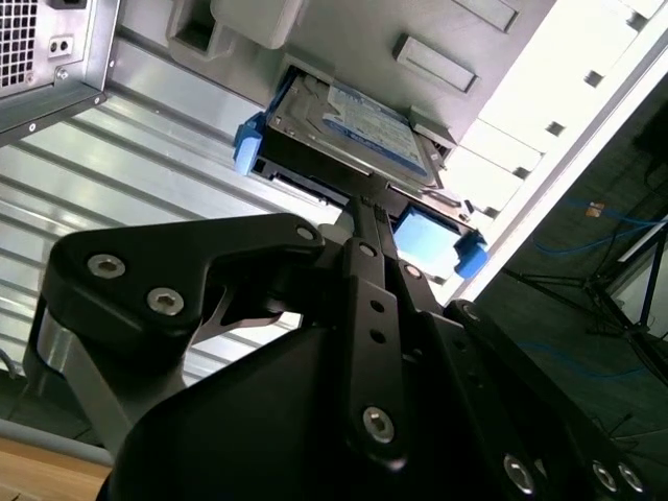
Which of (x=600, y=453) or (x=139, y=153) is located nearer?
(x=600, y=453)

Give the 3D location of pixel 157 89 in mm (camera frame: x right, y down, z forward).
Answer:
(-130, -118, 304)

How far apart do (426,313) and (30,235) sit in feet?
1.339

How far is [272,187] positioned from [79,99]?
14.7cm

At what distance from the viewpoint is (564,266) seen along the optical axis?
51.52 inches

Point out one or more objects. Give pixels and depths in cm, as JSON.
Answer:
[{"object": "floor", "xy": [585, 346], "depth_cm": 145.9}]

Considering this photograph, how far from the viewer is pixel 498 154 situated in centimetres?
32.2

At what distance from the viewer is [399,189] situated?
0.571 ft

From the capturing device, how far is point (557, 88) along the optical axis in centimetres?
29.4

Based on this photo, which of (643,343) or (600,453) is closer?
(600,453)

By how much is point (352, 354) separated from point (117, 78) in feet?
1.025

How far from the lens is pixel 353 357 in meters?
0.076

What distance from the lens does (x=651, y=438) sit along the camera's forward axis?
1728 mm

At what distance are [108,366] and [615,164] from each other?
1378 mm

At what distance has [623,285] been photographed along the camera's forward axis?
1201mm

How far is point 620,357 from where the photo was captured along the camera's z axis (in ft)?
4.885

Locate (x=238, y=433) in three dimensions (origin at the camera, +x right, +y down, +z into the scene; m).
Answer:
(-0.014, 0.028, 0.061)

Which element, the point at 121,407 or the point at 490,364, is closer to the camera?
the point at 121,407
